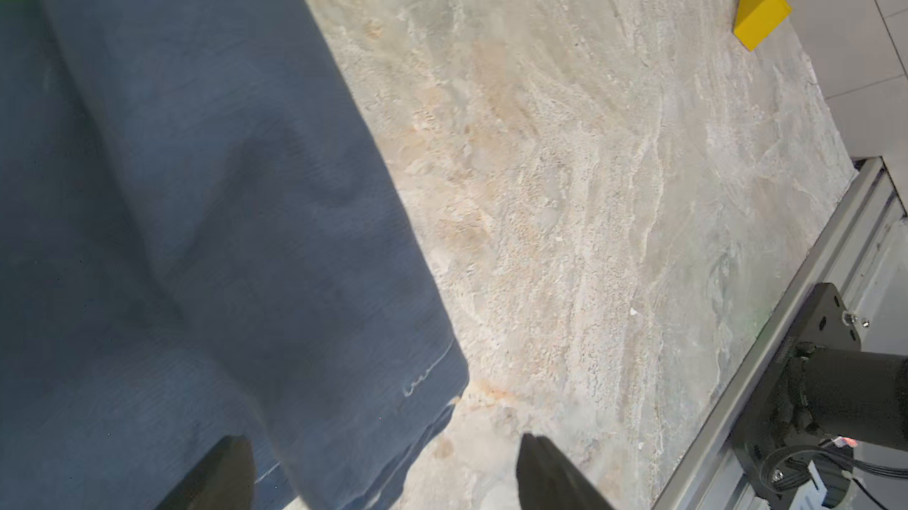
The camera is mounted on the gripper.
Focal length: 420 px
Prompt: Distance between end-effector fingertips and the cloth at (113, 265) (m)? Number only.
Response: 0.137

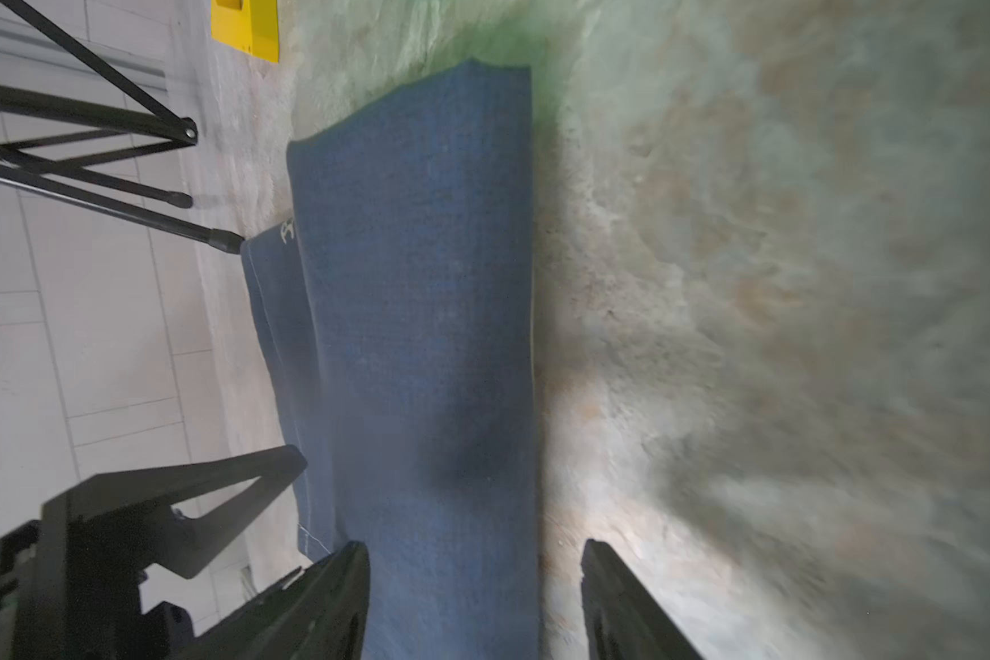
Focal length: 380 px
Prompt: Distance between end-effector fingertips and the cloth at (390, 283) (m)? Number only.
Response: 0.073

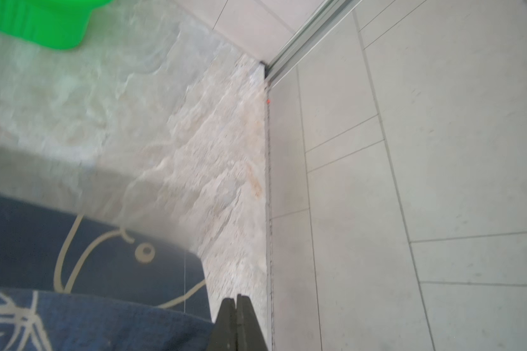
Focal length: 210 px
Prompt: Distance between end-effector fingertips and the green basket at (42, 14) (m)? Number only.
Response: 0.280

